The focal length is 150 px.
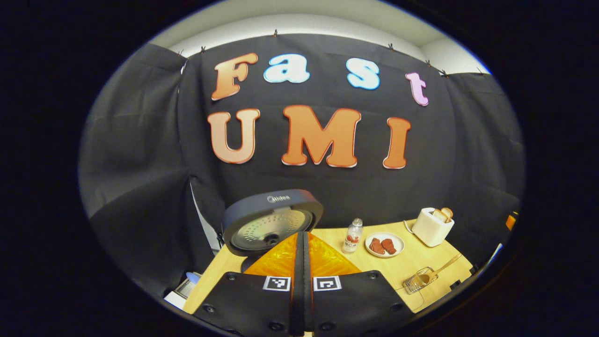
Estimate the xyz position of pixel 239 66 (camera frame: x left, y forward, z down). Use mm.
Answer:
(327, 581, -643)

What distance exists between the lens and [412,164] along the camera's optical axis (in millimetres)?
670

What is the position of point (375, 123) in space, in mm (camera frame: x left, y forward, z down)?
(-373, 632, -260)

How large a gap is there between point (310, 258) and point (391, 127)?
0.78m

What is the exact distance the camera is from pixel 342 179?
717 mm

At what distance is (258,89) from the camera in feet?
2.04

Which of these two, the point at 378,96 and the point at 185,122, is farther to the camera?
the point at 185,122

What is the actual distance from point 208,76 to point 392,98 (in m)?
1.05

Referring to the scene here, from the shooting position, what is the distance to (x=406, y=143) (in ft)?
2.11

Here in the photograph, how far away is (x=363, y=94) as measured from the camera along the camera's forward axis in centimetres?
59.8

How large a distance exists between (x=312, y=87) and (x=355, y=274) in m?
0.75

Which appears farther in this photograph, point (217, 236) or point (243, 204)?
point (217, 236)

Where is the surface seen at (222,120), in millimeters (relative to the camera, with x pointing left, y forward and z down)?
(410, 674, -300)

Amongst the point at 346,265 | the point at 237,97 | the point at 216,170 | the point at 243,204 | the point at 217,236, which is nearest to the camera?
the point at 346,265

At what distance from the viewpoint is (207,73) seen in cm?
58.4

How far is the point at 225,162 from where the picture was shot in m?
0.75

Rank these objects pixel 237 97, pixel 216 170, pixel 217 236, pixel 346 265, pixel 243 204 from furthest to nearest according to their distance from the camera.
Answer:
pixel 217 236 > pixel 216 170 > pixel 237 97 > pixel 243 204 > pixel 346 265

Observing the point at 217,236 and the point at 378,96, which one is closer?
the point at 378,96

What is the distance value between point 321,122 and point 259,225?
1.829 feet

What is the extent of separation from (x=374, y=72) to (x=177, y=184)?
1.31 m

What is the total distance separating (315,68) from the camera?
578 mm

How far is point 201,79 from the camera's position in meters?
0.60

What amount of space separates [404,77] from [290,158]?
0.87m
